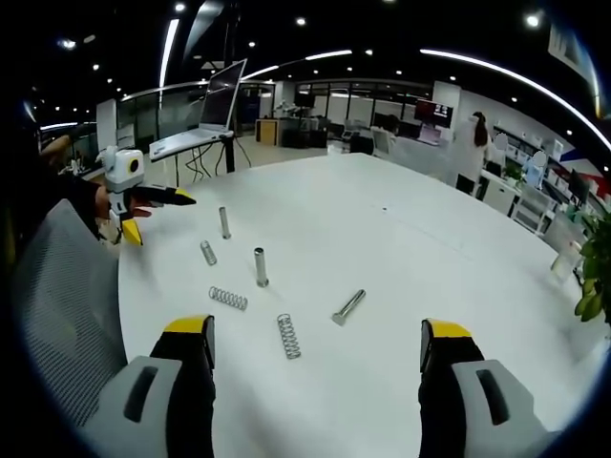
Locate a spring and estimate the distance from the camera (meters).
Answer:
(286, 337), 0.200 meters

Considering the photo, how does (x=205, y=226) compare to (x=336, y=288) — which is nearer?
(x=336, y=288)

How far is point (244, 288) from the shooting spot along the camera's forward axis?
0.25 meters

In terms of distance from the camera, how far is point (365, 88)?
4.82 metres

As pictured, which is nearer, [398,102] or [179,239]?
[179,239]

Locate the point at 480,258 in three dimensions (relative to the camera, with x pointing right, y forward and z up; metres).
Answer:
(0.386, 0.344, -0.059)

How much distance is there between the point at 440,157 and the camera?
3.338ft

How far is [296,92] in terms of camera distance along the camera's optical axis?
17.695ft

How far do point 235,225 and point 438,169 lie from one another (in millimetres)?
1201

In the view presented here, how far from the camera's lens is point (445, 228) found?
439 mm

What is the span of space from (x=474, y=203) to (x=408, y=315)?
2.478 ft

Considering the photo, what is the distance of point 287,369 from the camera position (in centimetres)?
16.8

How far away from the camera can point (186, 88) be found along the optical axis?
154.92 inches

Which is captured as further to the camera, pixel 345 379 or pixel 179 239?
pixel 179 239

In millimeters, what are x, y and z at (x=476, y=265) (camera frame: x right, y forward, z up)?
(347, 320, -70)

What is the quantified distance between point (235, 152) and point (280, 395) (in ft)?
15.88

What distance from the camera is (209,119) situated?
590 mm

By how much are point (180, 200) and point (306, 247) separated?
9.76 inches
